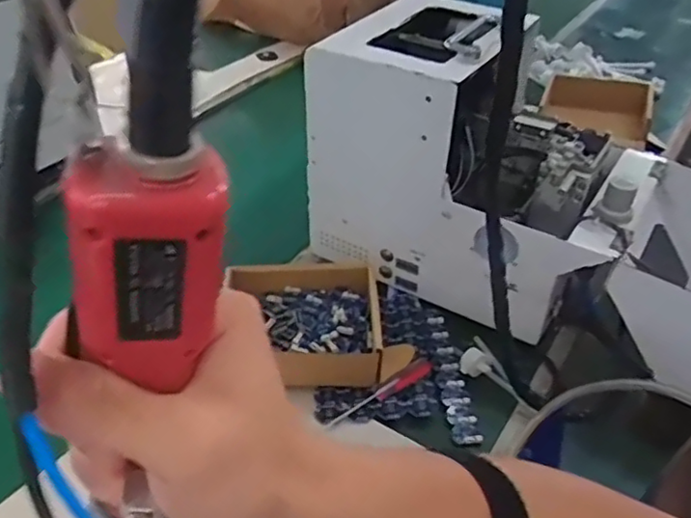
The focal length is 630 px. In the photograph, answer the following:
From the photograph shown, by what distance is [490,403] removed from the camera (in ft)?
2.096

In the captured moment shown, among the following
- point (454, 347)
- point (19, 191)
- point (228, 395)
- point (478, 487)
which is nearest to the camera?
point (19, 191)

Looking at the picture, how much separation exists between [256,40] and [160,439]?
1370mm

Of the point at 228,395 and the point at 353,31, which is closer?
the point at 228,395

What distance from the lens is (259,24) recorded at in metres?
1.412

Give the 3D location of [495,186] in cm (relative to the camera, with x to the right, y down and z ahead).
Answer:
(16.9, -8.1, 72.2)

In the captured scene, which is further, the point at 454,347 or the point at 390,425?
the point at 454,347

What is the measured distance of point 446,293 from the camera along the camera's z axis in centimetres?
72.4

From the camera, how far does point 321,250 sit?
31.10 inches

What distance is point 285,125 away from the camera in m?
1.283

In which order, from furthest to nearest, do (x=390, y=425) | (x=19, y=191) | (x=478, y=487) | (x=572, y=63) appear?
1. (x=572, y=63)
2. (x=390, y=425)
3. (x=478, y=487)
4. (x=19, y=191)

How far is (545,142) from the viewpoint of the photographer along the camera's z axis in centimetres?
65.4

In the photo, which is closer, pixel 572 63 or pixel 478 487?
pixel 478 487

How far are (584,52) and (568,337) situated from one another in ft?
2.663

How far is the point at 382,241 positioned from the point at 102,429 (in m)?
0.563

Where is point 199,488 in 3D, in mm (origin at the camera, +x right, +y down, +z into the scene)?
(-44, 70, 189)

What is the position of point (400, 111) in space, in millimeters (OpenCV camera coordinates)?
(53, -141, 615)

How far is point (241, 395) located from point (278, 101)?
3.695ft

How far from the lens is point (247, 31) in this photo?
142.4 cm

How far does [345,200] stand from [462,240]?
0.144 metres

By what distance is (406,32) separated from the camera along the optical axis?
693 millimetres

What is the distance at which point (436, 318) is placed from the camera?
2.347ft

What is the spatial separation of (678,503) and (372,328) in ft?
1.515
